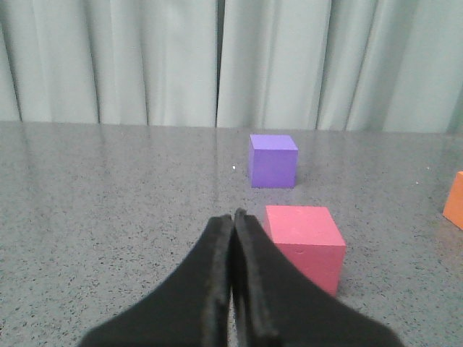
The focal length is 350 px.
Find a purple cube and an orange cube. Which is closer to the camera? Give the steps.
Purple cube: at (272, 152), depth: about 48.0 cm
Orange cube: at (452, 207), depth: about 43.5 cm
Compare the depths: 43.5 < 48.0
Answer: orange cube
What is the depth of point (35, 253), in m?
0.359
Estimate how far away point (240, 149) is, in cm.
63.7
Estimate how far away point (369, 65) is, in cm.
69.9
